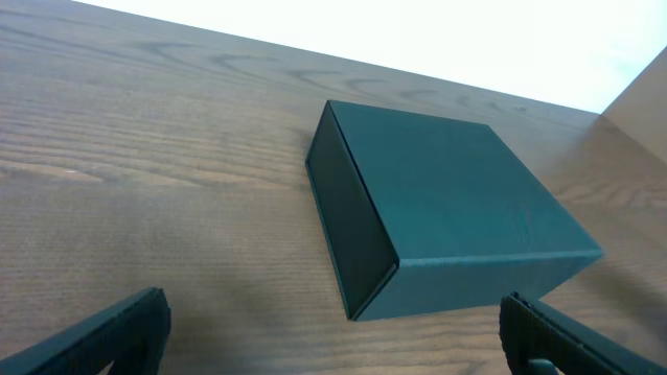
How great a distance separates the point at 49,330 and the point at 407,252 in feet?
0.692

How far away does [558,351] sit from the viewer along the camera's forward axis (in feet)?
0.233

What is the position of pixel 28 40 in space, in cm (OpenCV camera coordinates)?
(-33.5, -16.2, 37.3)

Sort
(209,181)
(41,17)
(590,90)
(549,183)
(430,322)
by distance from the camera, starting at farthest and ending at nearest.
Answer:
1. (590,90)
2. (549,183)
3. (41,17)
4. (209,181)
5. (430,322)

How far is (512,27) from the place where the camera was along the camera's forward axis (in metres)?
0.658

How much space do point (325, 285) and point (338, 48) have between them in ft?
1.534

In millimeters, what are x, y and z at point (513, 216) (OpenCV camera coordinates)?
(144, 23, 268)

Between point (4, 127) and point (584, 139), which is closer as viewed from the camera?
point (4, 127)

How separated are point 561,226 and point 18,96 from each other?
495 millimetres

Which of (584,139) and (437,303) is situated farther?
(584,139)

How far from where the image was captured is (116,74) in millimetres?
379

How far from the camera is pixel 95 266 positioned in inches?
8.83

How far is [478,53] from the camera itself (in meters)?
0.682

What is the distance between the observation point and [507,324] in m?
0.092

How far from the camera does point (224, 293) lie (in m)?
0.239

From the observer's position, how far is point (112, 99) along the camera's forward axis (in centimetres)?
34.7

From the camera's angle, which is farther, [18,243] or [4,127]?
[4,127]

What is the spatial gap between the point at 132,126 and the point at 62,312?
18.8 cm

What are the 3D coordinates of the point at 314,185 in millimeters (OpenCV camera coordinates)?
(-19, -2, 338)

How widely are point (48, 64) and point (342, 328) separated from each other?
400 mm

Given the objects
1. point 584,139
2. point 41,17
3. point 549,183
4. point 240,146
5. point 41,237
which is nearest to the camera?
point 41,237

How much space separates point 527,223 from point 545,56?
634 mm

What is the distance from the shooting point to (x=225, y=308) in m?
0.232
